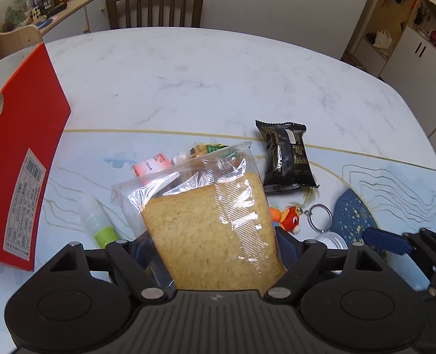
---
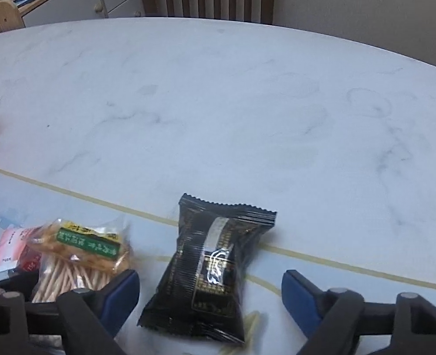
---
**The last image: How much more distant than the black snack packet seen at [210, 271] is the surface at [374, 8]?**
69.2 cm

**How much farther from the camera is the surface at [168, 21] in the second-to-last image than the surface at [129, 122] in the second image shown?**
55.3 cm

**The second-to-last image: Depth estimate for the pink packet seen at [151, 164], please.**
17.6 cm

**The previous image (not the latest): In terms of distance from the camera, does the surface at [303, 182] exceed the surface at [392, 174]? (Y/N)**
N

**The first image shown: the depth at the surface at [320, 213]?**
19.9 cm

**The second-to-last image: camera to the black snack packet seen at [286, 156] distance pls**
19.6 cm

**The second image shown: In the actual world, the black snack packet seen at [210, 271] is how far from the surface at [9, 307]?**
10.0 cm

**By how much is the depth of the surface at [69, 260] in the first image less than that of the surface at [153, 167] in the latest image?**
16.2 cm

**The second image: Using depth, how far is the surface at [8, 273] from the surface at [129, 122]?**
16.5 cm

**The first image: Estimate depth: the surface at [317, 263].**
7.6 cm

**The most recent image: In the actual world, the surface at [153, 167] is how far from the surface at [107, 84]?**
14.5 cm

